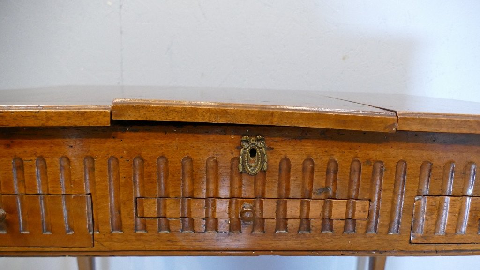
What is the distance between the camera and the ornate brass hardware?
Options: 11.9 inches | 50.0 inches | 102.4 inches | 24.4 inches
24.4 inches
How far would I have to move to get from the spot at pixel (399,201) to the ornate brass hardware @ (253,155) in a straight line?
Options: 8.8 inches | 4.4 inches | 1.1 inches | 2.2 inches
8.8 inches
Say the depth of the spot at pixel (347,181).
Options: 40.1 inches | 105.0 inches | 64.9 inches | 24.7 inches
24.7 inches
Tell me the distance from the viewpoint to the spot at pixel (261,206).
Options: 24.8 inches | 50.0 inches
24.8 inches
Can you tell how far the spot at pixel (189,179) is from the camera?
Options: 38.9 inches | 24.3 inches
24.3 inches
